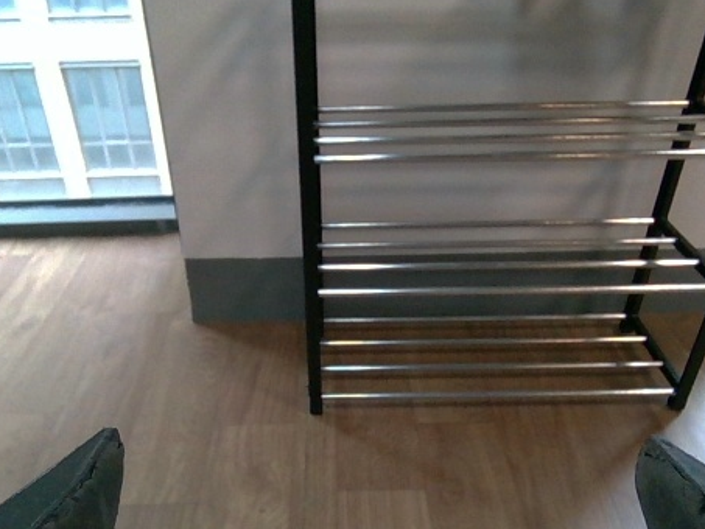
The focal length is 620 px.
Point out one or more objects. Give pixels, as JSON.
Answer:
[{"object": "shoe rack", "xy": [501, 243]}]

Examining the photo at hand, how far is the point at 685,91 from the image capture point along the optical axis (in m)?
0.818

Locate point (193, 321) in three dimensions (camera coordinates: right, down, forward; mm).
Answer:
(-265, 95, 1022)

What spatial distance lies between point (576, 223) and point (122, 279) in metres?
0.798

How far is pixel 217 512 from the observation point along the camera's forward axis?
680 mm

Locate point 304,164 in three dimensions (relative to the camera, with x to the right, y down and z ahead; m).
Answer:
(-0.050, -0.103, 0.647)

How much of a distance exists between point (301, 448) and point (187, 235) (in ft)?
1.243

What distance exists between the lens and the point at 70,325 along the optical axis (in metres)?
1.006

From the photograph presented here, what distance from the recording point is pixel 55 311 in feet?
3.431

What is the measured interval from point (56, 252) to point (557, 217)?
37.86 inches

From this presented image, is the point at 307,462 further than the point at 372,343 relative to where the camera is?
No

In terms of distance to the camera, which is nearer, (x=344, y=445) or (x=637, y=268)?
(x=344, y=445)

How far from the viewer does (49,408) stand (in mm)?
824

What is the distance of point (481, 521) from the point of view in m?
0.672

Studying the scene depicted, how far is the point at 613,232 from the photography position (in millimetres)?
957

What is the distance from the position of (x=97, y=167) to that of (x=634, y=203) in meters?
1.195

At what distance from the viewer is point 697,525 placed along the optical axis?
0.272ft
